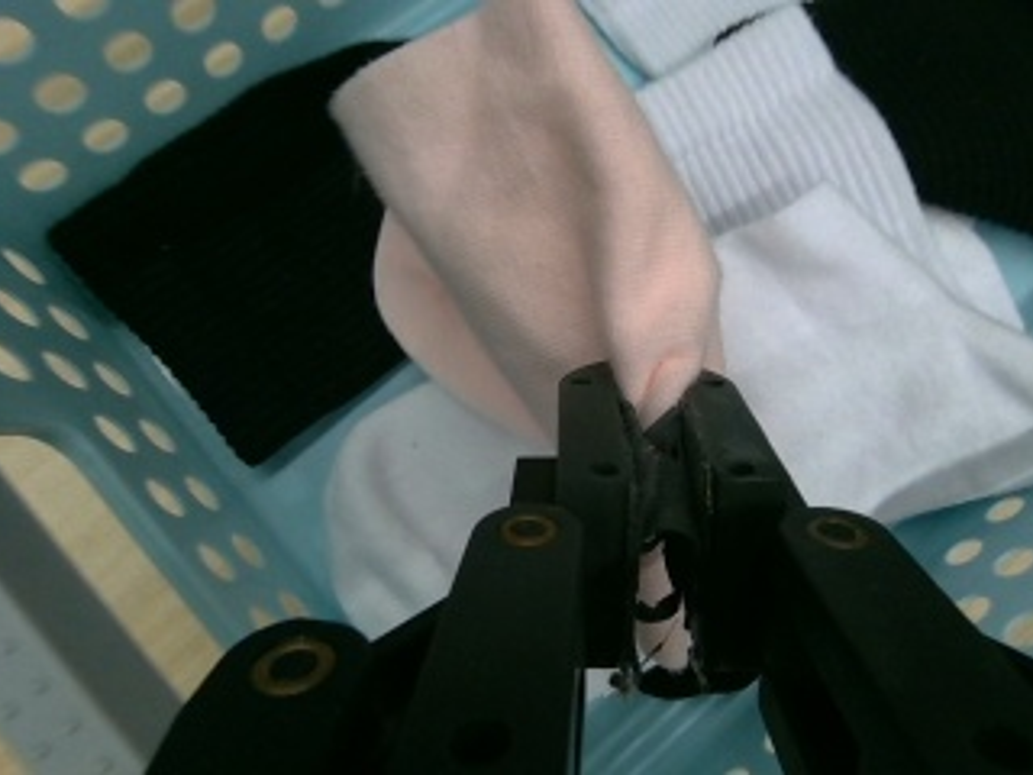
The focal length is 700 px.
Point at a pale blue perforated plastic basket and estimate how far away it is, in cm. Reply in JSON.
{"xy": [46, 88], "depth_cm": 13.2}
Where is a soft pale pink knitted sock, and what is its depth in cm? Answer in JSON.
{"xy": [563, 279], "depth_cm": 11.8}
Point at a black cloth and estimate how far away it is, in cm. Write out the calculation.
Pixel: (221, 250)
Opposite edges: (206, 120), (385, 373)
Size in the image = sqrt((385 - 206)**2 + (373 - 120)**2) = 310 px
Real size ~ 7.2 cm
Distance = focal length * real size / size in the image = 700 * 7.2 / 310 = 16.3 cm
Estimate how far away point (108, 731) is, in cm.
8.2
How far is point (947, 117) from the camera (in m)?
0.175
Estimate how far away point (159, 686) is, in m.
0.092
